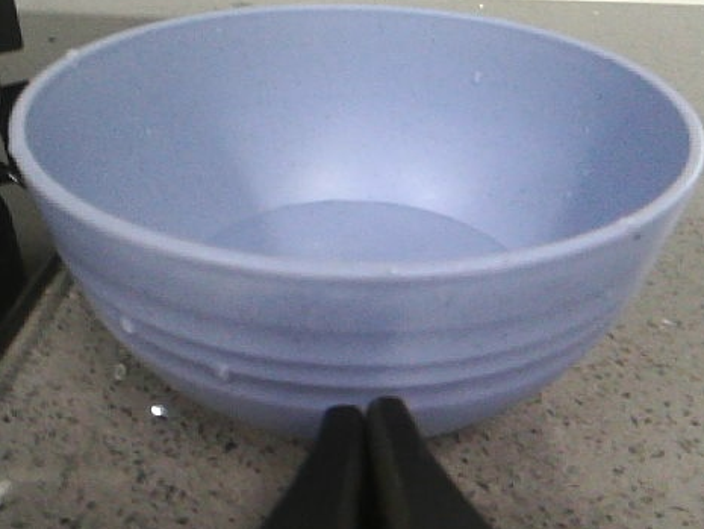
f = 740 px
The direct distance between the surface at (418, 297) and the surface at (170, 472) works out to 9.0 centimeters.
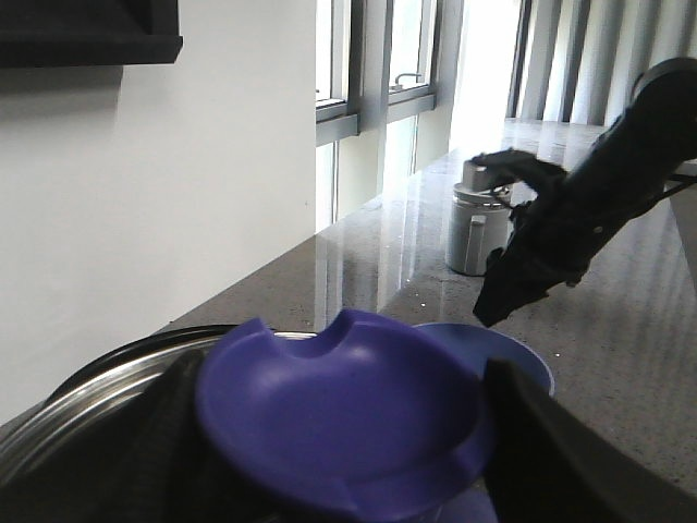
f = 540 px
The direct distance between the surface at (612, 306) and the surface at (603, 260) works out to 16.6 centimeters.
